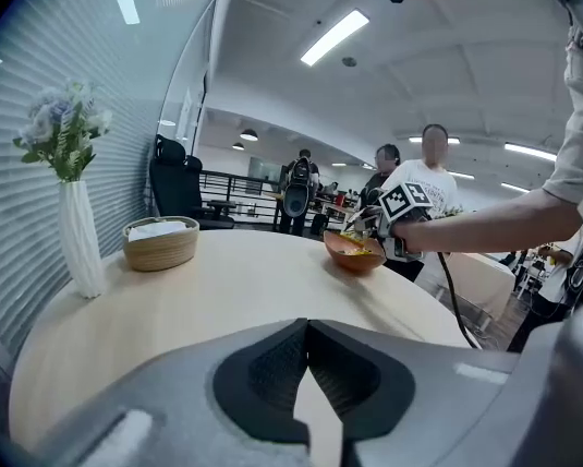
true distance the woven basket at 161,243 to the bowl at 353,256 (metres):
0.51
farther item, the bowl at 353,256 vs the woven basket at 161,243:
bowl
viewer distance to pixel 375,220 (metres):
0.37
pixel 336,104 ↔ pixel 364,112 distance (metres):
0.78
pixel 364,112 farther than pixel 388,321 by (metres):
2.90
farther from lens, pixel 198,118 or pixel 249,117:
pixel 249,117
pixel 336,104 depth (from camera) (metres):
3.01
